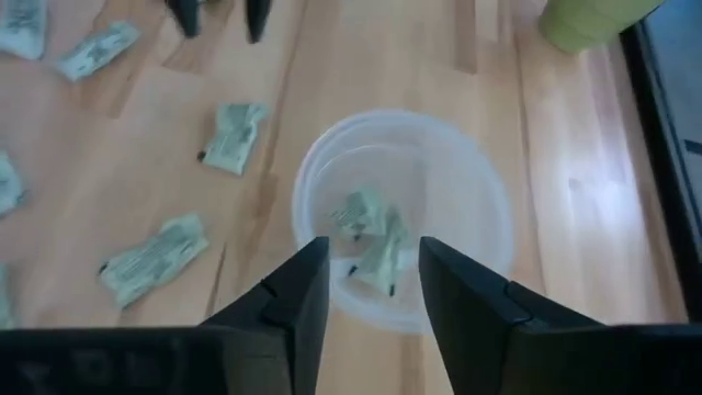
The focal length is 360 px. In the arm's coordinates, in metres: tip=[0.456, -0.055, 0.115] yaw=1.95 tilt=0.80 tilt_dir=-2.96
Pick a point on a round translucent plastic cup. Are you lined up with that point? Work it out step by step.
Round translucent plastic cup: at (393, 151)
Spot straight below the gripper: (326, 306)
Error right in the image ≈ 0.026 m
Error up in the image ≈ 0.077 m
Image right, in the arm's axes = (cos(yaw), sin(yaw)) = (cos(1.95), sin(1.95)) = (-0.370, 0.929)
Image up, in the arm's axes = (-sin(yaw), cos(yaw)) = (-0.929, -0.370)
Move = error right × image right + error up × image up = 0.026 × (-0.370, 0.929) + 0.077 × (-0.929, -0.370) = (-0.081, -0.004) m
Goal = tip + move = (0.456, -0.055) + (-0.081, -0.004) = (0.375, -0.059) m
Length of the move = √((-0.081)² + (-0.004)²) = 0.081 m
Lined up (within 0.02 m)? 0.081 ≥ 0.02, so no
